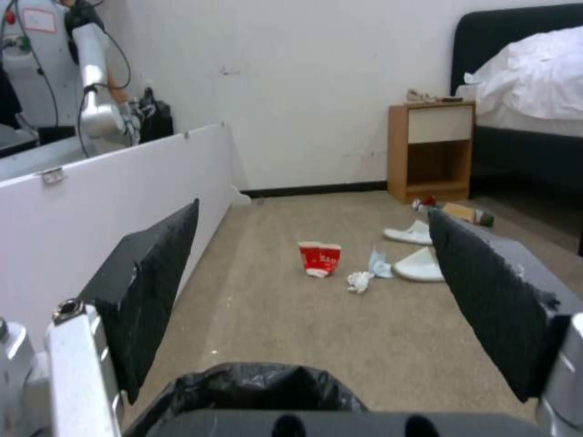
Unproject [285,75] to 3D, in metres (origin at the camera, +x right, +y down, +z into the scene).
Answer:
(-0.040, -0.694, 1.944)

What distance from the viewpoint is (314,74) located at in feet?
6.377

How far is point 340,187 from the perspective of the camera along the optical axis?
208.3 centimetres

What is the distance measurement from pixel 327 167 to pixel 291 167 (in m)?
0.248

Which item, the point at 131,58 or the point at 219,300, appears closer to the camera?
the point at 219,300

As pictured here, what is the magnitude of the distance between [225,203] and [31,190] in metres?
1.332

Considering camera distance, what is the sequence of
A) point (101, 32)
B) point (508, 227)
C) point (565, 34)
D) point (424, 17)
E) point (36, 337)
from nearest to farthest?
point (36, 337) → point (101, 32) → point (508, 227) → point (565, 34) → point (424, 17)

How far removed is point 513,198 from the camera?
174.2 centimetres

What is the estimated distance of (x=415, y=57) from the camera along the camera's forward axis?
75.71 inches

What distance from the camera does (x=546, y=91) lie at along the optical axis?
48.42 inches

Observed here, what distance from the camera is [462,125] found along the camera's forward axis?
1.708m

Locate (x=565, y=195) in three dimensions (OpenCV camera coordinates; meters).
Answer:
(1.590, -0.092, 1.709)

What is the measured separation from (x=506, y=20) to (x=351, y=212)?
1.332 metres

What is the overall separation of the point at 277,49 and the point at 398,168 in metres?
0.957

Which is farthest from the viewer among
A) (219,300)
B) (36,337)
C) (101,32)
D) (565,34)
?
(565,34)

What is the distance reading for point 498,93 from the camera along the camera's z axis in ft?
4.892

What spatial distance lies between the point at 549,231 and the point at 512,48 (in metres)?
0.796

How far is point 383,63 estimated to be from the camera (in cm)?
193.2

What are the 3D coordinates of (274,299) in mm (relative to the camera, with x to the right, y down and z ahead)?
(-60, 212, 1011)

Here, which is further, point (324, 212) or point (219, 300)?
point (324, 212)

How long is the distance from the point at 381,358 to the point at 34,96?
1.432m

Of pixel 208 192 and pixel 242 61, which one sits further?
pixel 242 61

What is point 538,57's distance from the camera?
4.809 ft
